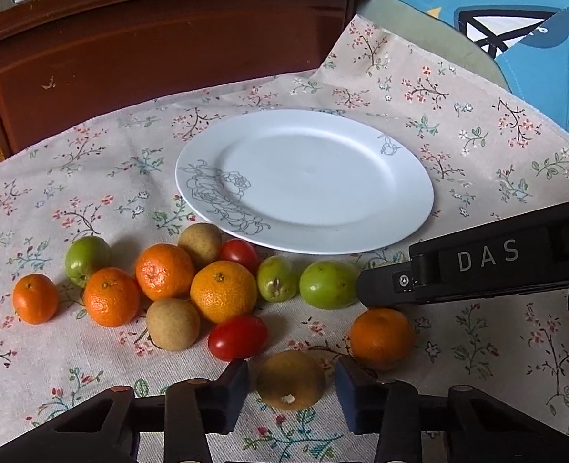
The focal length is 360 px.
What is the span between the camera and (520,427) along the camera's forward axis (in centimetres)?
6.1

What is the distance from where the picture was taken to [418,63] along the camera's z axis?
362mm

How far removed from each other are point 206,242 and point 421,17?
0.37m

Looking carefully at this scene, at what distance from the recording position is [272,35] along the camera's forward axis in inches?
15.60

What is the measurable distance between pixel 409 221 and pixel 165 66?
0.31 m

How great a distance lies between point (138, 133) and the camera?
33.1cm

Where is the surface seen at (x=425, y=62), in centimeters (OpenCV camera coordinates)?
(15.7, -19.8, 35.2)

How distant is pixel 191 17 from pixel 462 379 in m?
0.41

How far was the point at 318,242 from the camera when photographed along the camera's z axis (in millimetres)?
219

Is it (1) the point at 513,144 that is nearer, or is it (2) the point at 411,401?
(2) the point at 411,401

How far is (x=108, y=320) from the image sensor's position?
168 mm

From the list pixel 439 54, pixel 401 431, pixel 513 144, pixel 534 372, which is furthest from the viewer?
pixel 439 54

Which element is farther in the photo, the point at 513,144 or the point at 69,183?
the point at 513,144

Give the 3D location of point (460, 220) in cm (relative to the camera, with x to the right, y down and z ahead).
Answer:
(14.4, -1.3, 26.7)

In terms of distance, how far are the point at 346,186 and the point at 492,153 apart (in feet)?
0.60

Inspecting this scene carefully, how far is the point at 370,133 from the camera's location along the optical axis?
33.8cm

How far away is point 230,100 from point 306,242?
0.854 ft

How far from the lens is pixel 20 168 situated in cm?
29.2

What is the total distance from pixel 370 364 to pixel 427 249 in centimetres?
8.0

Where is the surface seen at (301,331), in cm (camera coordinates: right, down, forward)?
(0.9, 5.3, 18.5)

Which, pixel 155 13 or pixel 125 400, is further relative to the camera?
pixel 155 13

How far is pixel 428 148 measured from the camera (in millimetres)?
362

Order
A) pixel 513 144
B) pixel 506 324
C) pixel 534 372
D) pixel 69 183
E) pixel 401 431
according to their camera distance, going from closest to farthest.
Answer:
pixel 401 431 < pixel 534 372 < pixel 506 324 < pixel 69 183 < pixel 513 144
